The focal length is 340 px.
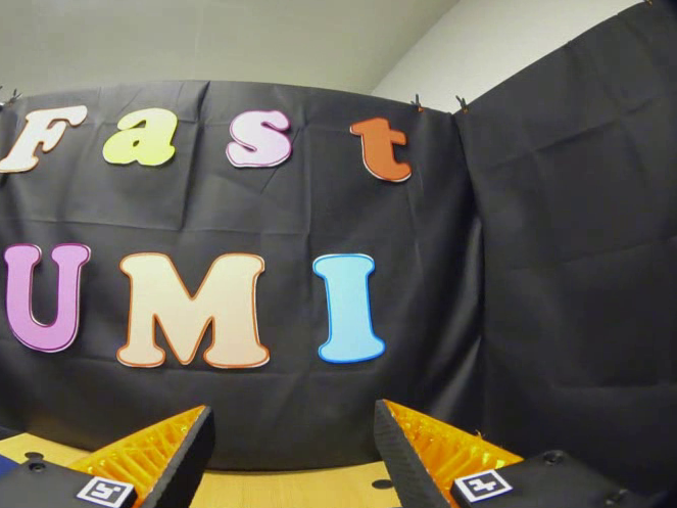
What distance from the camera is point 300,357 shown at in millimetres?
678

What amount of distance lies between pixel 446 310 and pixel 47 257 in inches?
41.21

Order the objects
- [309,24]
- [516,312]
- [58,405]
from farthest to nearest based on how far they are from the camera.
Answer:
[309,24] > [516,312] > [58,405]

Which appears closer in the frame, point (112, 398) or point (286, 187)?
point (112, 398)

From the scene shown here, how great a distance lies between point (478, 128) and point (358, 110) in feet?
1.389

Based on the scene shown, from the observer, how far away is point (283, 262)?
2.388 ft

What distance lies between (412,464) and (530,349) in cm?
86.3

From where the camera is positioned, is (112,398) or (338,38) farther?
(338,38)

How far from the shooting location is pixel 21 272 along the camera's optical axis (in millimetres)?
503

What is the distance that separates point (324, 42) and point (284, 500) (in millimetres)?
2272

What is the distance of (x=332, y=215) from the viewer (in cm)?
80.5

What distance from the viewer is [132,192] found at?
657 mm

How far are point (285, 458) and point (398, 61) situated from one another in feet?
7.367

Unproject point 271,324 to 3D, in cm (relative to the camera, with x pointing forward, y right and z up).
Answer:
(67.7, -14.3, -17.3)

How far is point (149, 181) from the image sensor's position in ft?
2.229

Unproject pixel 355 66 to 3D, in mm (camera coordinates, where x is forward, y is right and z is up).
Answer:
(1795, 157, 1371)

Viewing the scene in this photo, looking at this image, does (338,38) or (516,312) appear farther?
(338,38)

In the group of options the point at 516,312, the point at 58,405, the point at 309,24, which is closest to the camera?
the point at 58,405

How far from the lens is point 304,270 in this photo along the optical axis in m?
0.741

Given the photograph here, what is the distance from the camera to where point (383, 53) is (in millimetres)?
1668

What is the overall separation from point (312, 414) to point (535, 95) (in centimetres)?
119.5

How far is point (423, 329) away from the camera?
790 mm

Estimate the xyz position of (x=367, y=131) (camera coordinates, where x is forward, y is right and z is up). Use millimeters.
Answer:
(933, 97, 424)
